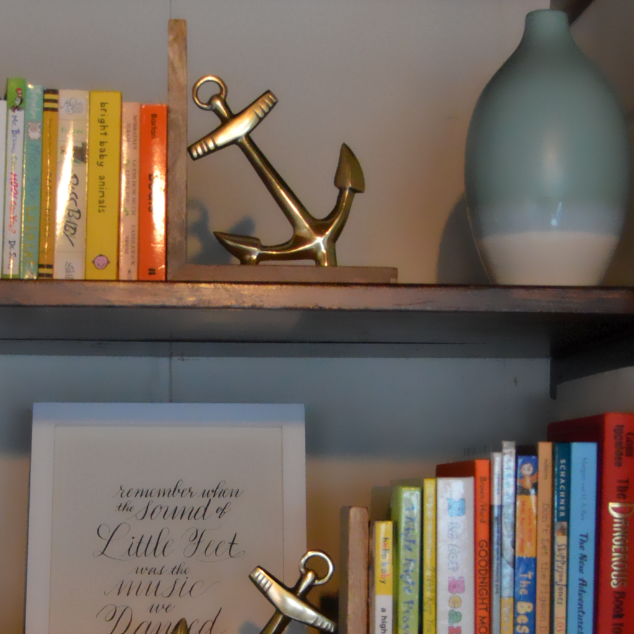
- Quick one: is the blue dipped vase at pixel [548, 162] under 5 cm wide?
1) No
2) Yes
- 1) No
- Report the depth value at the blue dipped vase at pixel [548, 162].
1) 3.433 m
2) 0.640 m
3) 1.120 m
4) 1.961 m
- 3) 1.120 m
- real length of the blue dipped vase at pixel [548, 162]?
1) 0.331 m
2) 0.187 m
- 2) 0.187 m
